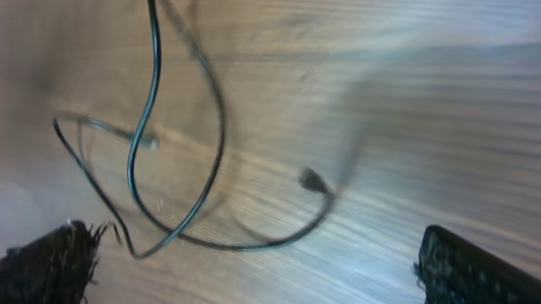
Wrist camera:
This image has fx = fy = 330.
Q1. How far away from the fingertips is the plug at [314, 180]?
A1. 181 millimeters.

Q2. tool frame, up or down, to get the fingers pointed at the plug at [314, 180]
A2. Down.

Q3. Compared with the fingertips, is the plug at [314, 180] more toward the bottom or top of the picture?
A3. Top.

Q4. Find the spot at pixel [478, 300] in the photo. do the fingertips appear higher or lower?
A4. Higher.

